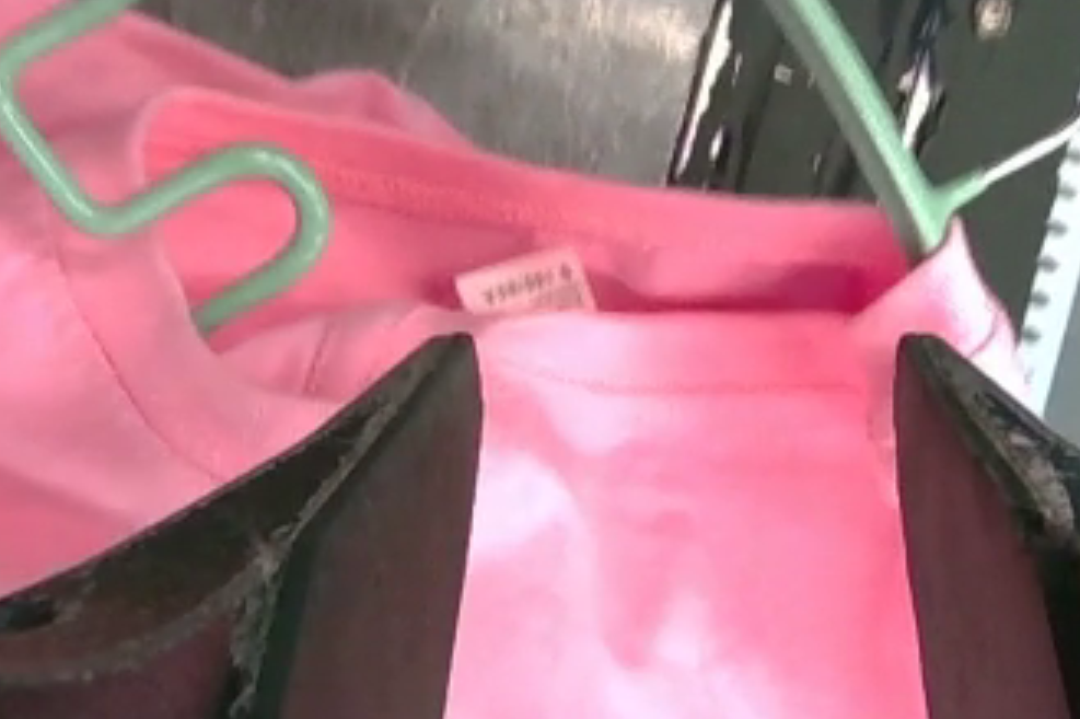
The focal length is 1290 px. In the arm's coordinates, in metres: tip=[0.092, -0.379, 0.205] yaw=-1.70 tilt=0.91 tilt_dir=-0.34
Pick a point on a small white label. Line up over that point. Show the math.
Small white label: pixel (540, 283)
Spot straight below the gripper: (557, 300)
Offset right in the picture ≈ 0.000 m
Offset up in the picture ≈ 0.002 m
Picture right, in the arm's axes = (cos(yaw), sin(yaw)) = (cos(-1.70), sin(-1.70)) = (-0.129, -0.992)
Picture up, in the arm's axes = (-sin(yaw), cos(yaw)) = (0.992, -0.129)
Move = offset right × picture right + offset up × picture up = 0.000 × (-0.129, -0.992) + 0.002 × (0.992, -0.129) = (0.002, 0.000) m
Target = tip + move = (0.092, -0.379) + (0.002, 0.000) = (0.094, -0.379) m
Distance to move = √(0.002² + 0.000²) = 0.002 m
Lined up to begin with (within 0.02 m)? 0.002 < 0.02, so yes
